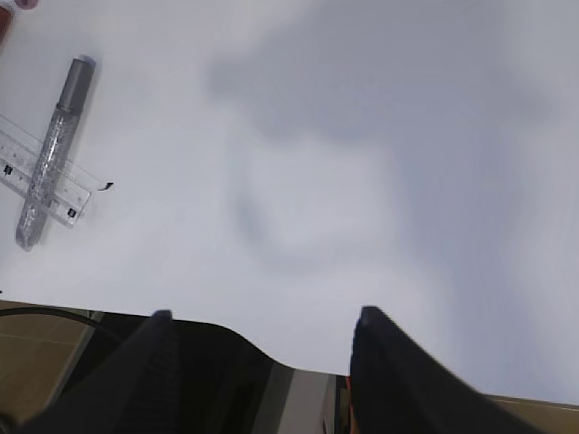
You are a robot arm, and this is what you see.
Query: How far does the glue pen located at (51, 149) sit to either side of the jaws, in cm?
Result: Left: 12.9 centimetres
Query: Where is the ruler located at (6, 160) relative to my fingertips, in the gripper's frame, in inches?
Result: Left: 6.4 inches / down: 0.9 inches / forward: 8.3 inches
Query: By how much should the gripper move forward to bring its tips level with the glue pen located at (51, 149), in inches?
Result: 8.1 inches
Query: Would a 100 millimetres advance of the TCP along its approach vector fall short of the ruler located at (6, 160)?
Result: Yes
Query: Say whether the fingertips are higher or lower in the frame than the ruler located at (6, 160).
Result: Lower
